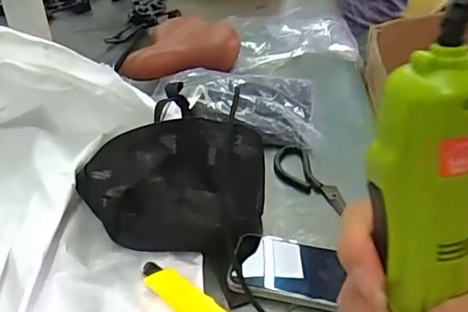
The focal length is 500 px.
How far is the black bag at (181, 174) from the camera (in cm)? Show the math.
Edges: (76, 182), (264, 182)
Real size ~ 22.4 cm
Size in the image = 264 - 76 = 188 px
Distance = focal length * real size / size in the image = 500 * 22.4 / 188 = 59.6 cm
